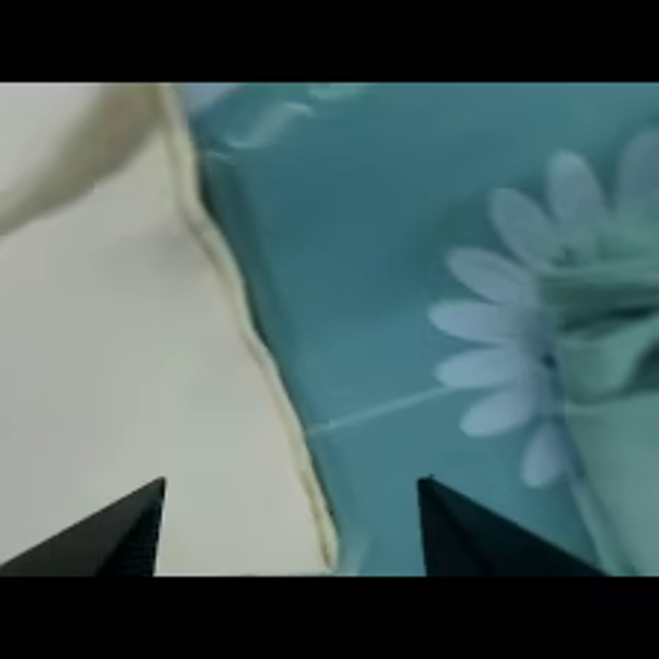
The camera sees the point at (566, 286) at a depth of 0.18 m.
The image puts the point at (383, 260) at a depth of 0.24 m.
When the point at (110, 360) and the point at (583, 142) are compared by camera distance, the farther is the point at (110, 360).
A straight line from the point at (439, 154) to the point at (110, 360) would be 0.17 m long.
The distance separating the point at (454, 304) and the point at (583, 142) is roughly 0.06 m.
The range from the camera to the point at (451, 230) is 0.23 m.
